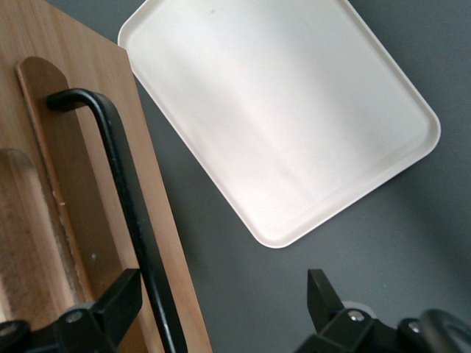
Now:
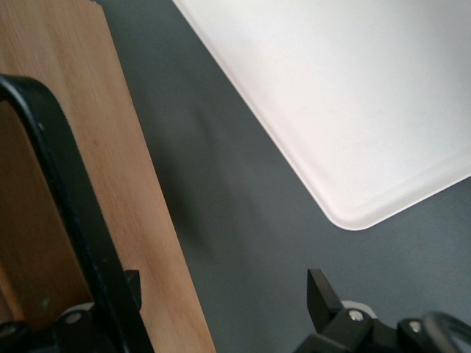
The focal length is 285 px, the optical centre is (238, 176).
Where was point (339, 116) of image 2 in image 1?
[259, 151]
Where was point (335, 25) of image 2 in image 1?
[250, 81]
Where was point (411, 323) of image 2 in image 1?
on the gripper
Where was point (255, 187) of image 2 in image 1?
[195, 213]
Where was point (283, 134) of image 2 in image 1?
[216, 166]
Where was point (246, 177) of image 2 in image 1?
[187, 204]
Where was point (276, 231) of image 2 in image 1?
[214, 251]
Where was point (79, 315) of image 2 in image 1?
on the gripper
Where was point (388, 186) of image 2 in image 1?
[302, 208]
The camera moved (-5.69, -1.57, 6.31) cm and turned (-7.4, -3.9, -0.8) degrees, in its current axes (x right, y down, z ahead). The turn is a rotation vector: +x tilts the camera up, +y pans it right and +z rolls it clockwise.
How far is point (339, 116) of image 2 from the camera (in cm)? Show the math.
In image 1: (259, 151)
Lens distortion: small
Corrected for the turn = (259, 151) rotated by (7.4, 3.9, 0.8) degrees = (280, 113)
Disparity in x = 280 − 339 = -59 px
Pixels from centre = 280 − 238 = 42 px
Depth = (focal length × move right − pixels from centre × move ahead) ÷ disparity = (285 × (-5.69) − 42 × 6.31) ÷ (-59) = (-1621.65 − 265.02) ÷ (-59) = -1886.67 ÷ (-59) = 32.0 cm
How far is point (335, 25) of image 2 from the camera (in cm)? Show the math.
In image 1: (250, 81)
Lens distortion: small
Corrected for the turn = (250, 81) rotated by (7.4, 3.9, 0.8) degrees = (272, 38)
Disparity in x = 272 − 335 = -63 px
Pixels from centre = 272 − 238 = 34 px
Depth = (focal length × move right − pixels from centre × move ahead) ÷ disparity = (285 × (-5.69) − 34 × 6.31) ÷ (-63) = (-1621.65 − 214.54) ÷ (-63) = -1836.19 ÷ (-63) = 29.1 cm
